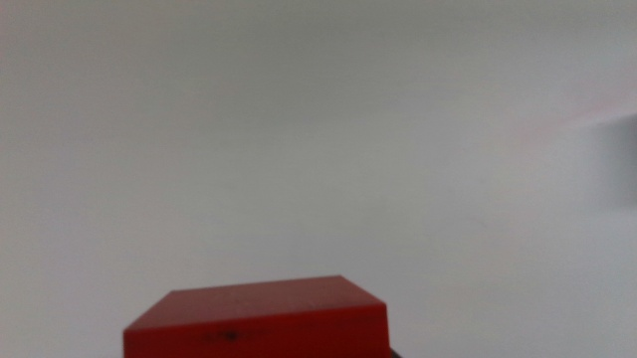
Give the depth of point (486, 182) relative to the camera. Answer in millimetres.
Estimated at 219 mm.
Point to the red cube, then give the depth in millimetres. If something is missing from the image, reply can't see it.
(258, 318), 136 mm
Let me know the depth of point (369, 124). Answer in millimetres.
221 mm or so.
